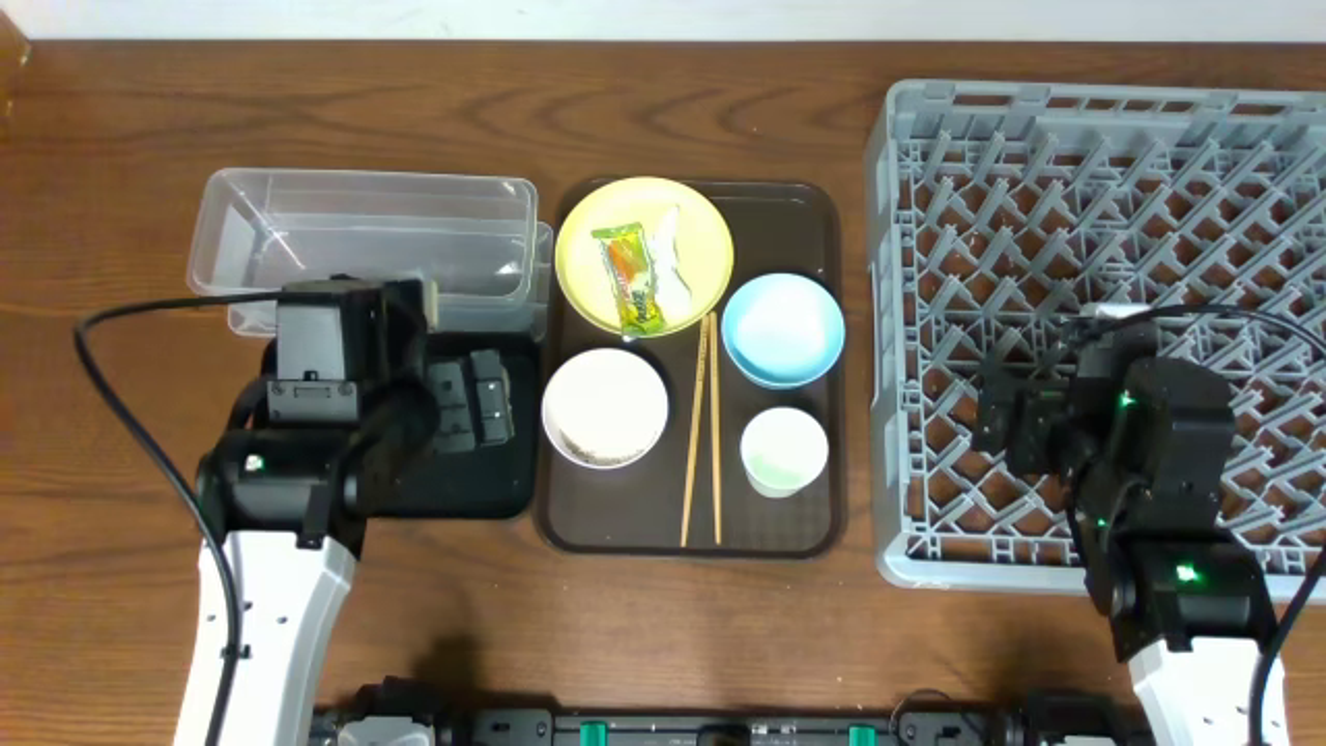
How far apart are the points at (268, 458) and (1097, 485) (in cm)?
49.5
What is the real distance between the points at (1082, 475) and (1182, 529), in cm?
7.4
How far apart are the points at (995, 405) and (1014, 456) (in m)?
0.040
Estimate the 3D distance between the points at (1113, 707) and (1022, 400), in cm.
24.1
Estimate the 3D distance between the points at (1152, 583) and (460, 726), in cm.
49.7
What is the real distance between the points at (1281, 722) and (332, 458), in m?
0.501
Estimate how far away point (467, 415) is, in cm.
65.2
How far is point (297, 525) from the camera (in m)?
0.471
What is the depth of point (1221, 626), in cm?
50.2
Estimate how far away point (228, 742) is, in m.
0.426
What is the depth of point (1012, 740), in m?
0.694
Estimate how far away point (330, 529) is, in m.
0.476
